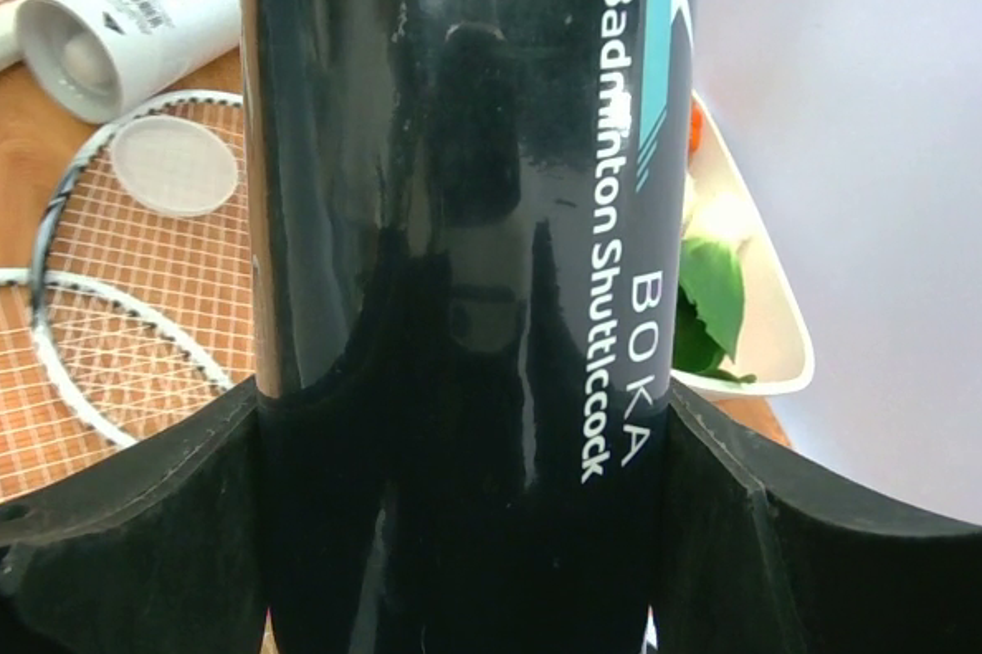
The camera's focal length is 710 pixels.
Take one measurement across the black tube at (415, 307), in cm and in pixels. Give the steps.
True size ≈ 6.0 cm
Opposite edges: (257, 307), (673, 307)
Apparent size = 673 - 257 = 416 px
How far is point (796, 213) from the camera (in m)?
0.635
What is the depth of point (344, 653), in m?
0.106
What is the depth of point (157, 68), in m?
0.377
